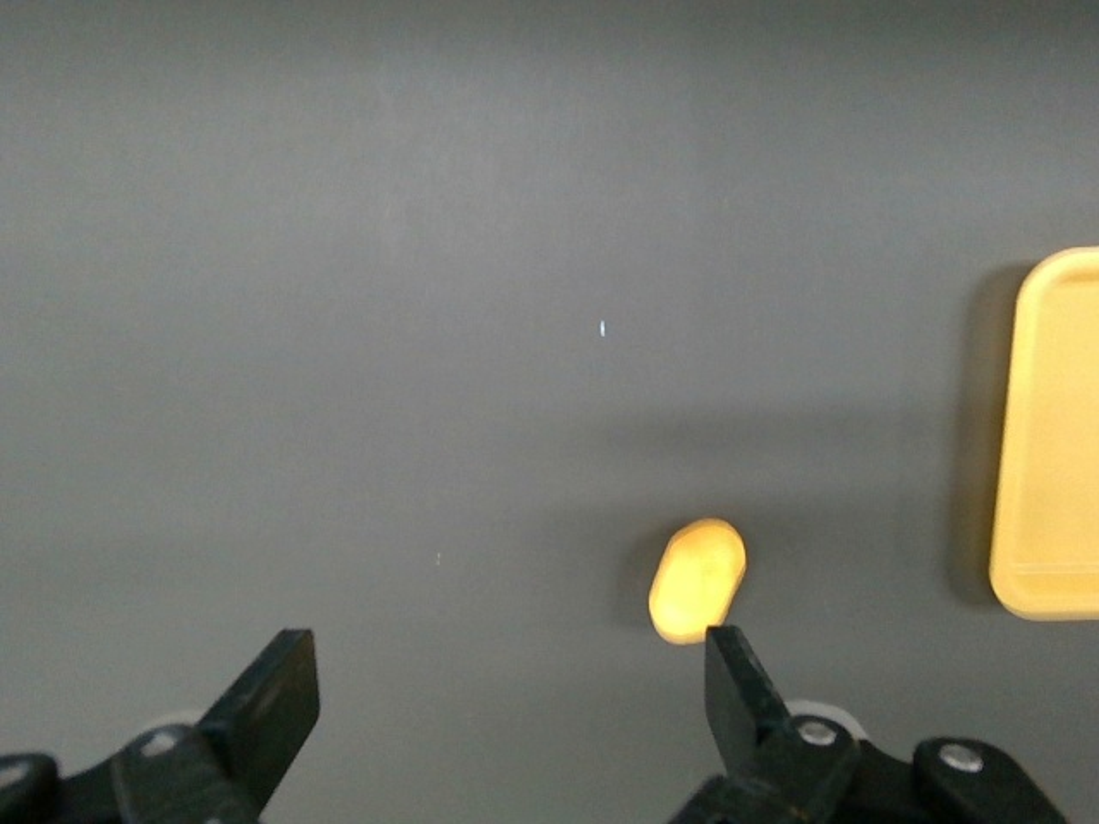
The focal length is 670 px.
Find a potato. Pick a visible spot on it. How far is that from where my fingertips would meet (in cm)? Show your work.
Where the fingertips would meet: pixel (513, 670), depth ≈ 16.4 cm
Potato: pixel (698, 579), depth ≈ 45.9 cm
Ahead = object depth - fingertip depth = 45.9 - 16.4 = 29.5 cm
Right of the fingertips ≈ 10.9 cm
Down from the fingertips ≈ 4.8 cm
Distance = √(ahead² + right² + down²) = √(29.5² + 10.9² + 4.8²) = 31.8 cm
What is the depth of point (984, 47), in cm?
43.5
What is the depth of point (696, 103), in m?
0.449
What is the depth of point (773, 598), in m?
0.521
